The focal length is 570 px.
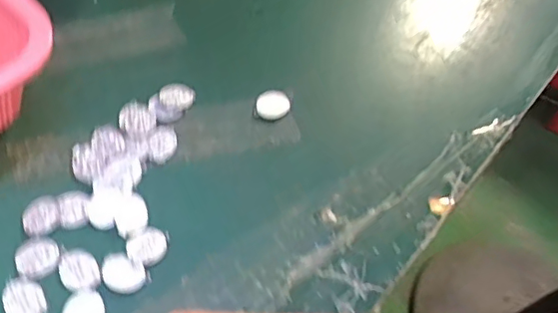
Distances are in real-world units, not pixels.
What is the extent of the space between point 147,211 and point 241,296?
81 mm

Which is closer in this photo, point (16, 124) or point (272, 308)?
point (272, 308)

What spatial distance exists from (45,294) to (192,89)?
0.594 feet

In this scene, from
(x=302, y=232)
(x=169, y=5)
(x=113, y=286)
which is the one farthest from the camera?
(x=169, y=5)

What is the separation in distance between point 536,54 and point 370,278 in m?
0.284

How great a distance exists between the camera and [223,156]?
39.7 centimetres

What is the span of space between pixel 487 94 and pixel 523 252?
86.7 centimetres

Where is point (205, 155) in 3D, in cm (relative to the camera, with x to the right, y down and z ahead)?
(-5.2, -0.1, 39.6)

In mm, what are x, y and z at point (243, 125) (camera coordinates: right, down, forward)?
(-27, -23, 418)

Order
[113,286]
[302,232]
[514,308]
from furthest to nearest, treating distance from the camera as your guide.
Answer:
[514,308] > [302,232] > [113,286]

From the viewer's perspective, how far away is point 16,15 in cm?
33.7

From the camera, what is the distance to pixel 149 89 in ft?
1.363

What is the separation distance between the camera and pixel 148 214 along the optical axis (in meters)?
0.362

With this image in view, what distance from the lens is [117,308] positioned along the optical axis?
1.073 ft

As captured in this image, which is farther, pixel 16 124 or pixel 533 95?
pixel 533 95

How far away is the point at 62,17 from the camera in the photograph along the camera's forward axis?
1.442ft

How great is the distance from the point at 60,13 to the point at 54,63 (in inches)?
2.03

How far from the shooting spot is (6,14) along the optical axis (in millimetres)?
341

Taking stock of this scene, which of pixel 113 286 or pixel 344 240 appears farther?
pixel 344 240

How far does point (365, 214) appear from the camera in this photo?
395 millimetres

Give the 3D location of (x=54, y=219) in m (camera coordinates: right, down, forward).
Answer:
(-0.141, 0.040, 0.346)

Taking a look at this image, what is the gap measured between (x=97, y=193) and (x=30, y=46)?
10.1cm

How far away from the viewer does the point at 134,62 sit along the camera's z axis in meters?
0.430
